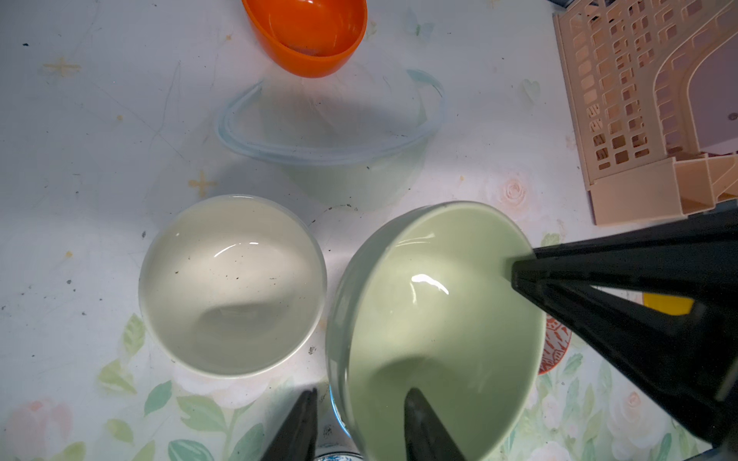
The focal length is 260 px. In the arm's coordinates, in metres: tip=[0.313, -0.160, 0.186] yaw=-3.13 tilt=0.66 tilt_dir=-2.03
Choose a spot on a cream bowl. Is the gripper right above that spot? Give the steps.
Cream bowl: pixel (231, 285)
Where the gripper would land: (302, 318)
Gap right in the image ≈ -0.064 m
Gap up in the image ≈ 0.032 m
Image right, in the arm's axes = (cos(yaw), sin(yaw)) = (cos(-3.13), sin(-3.13)) = (-1.000, -0.012)
Image up, in the arm's axes = (-sin(yaw), cos(yaw)) = (0.012, -1.000)
Move = gap right × image right + gap up × image up = -0.064 × (-1.000, -0.012) + 0.032 × (0.012, -1.000) = (0.064, -0.031) m
Goal = tip + move = (0.313, -0.160) + (0.064, -0.031) = (0.377, -0.191) m
Length of the move = √(0.064² + (-0.031)²) = 0.071 m
Lined up (within 0.02 m)? 0.071 ≥ 0.02, so no
